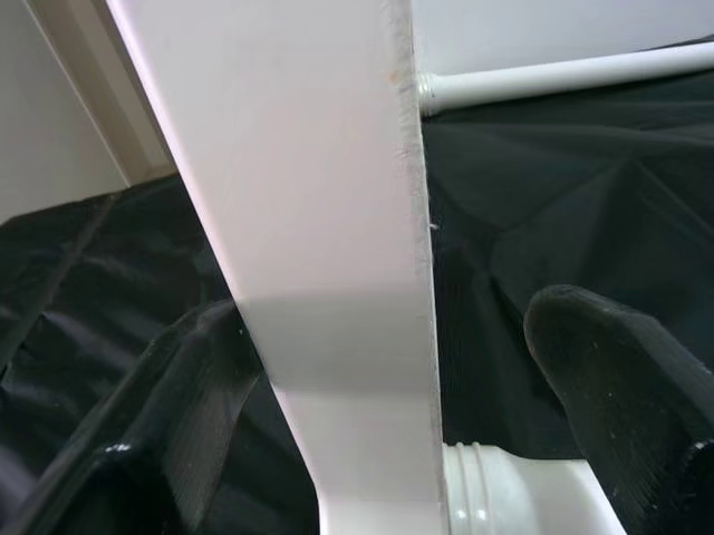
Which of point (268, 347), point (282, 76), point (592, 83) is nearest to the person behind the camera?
point (282, 76)

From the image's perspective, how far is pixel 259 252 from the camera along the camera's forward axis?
0.237ft

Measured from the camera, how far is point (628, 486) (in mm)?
69

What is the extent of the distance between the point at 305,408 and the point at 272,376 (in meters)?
0.01

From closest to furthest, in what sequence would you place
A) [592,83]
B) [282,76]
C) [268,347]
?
1. [282,76]
2. [268,347]
3. [592,83]

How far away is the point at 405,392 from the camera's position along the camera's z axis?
0.09 m

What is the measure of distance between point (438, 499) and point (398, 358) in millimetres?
47

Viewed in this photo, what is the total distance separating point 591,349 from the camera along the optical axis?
80 millimetres

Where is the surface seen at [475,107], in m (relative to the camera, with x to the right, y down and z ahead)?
(0.122, -0.170, 0.481)

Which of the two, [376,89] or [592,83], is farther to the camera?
[592,83]

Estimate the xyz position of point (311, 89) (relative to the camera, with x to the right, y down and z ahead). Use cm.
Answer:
(-0.7, -2.4, 6.1)

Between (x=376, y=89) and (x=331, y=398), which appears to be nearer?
(x=376, y=89)

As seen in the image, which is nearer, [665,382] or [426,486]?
[665,382]

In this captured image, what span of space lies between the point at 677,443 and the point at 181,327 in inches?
2.93

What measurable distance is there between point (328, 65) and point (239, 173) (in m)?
0.02

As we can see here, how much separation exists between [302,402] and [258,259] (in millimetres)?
34

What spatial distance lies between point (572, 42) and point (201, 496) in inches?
23.06

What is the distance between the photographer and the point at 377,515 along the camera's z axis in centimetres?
11.2

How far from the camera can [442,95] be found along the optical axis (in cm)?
46.6

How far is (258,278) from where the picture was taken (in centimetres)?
7.5

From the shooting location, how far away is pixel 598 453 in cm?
7.8

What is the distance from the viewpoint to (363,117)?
0.203ft

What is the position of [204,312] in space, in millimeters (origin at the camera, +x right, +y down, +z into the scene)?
(-28, 8, 81)
